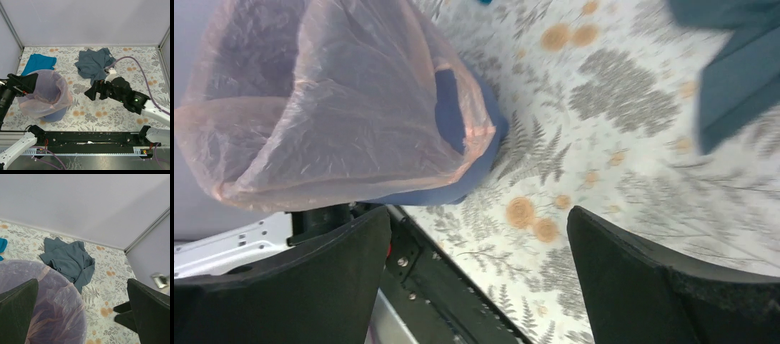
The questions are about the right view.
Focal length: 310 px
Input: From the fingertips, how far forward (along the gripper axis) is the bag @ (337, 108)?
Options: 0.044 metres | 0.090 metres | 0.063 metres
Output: 0.090 metres
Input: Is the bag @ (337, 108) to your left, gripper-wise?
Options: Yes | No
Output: Yes
